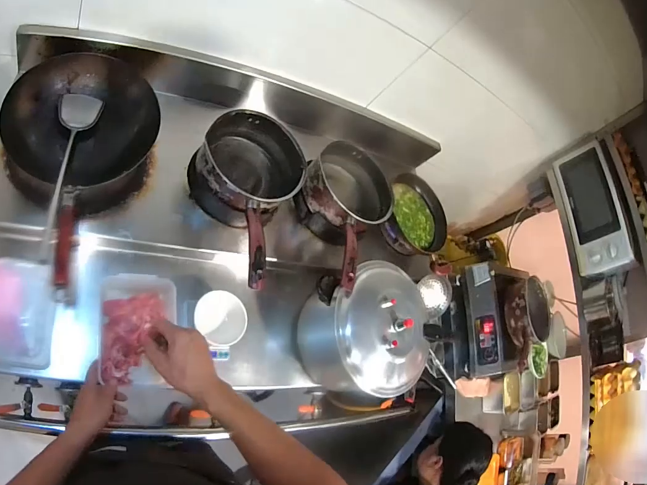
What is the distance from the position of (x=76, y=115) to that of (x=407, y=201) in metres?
0.940

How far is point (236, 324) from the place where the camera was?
2.484ft

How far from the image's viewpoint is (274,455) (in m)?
0.421

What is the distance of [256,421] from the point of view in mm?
445

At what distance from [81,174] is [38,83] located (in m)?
0.230

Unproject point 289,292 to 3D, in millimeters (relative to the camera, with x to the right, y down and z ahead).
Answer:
(-82, 120, 910)

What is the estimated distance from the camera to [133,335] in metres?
0.650

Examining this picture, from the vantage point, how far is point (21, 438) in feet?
2.909

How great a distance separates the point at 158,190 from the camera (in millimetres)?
773

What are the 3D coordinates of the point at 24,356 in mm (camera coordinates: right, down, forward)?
(-544, 218, 522)

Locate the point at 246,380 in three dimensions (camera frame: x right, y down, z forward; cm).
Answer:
(-19.2, 36.8, 95.4)

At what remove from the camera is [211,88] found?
893 millimetres

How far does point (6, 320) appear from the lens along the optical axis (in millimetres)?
516

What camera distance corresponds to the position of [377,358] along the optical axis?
0.785 metres
